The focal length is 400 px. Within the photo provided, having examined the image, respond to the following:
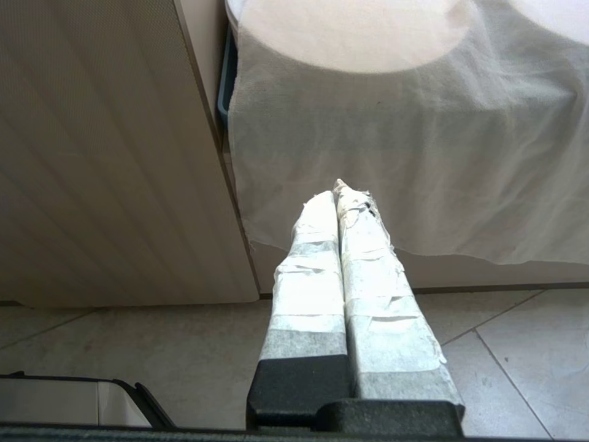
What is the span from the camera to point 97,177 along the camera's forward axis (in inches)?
15.40

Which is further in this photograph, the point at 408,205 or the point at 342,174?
the point at 408,205

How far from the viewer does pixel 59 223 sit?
1.525ft

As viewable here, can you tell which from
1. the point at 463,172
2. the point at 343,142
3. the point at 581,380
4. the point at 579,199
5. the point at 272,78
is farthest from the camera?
the point at 581,380

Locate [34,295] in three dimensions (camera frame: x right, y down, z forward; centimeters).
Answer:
(-43.0, 12.3, 65.2)

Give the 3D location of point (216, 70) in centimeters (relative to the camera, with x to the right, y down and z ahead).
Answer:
(-7.1, -13.9, 36.3)

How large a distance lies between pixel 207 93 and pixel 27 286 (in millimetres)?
500

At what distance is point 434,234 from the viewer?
494mm

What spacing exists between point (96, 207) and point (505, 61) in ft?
1.459

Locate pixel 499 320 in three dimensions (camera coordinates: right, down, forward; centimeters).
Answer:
(36.7, 17.8, 69.0)

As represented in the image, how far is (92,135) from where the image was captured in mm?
343

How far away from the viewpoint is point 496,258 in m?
0.535

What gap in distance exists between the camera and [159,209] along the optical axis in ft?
1.447

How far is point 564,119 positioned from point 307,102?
24.3cm

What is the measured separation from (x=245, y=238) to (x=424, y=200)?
227mm

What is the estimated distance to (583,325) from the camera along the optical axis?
2.225 feet

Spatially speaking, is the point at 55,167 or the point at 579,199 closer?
the point at 55,167

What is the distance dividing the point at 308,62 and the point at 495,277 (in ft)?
1.661

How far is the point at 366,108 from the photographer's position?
13.52 inches

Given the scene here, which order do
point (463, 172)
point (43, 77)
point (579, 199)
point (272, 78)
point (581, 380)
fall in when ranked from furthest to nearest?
point (581, 380) → point (579, 199) → point (463, 172) → point (272, 78) → point (43, 77)

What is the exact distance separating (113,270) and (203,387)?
0.250 meters

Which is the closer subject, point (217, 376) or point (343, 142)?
point (343, 142)

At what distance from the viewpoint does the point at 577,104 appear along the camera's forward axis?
35.2 centimetres
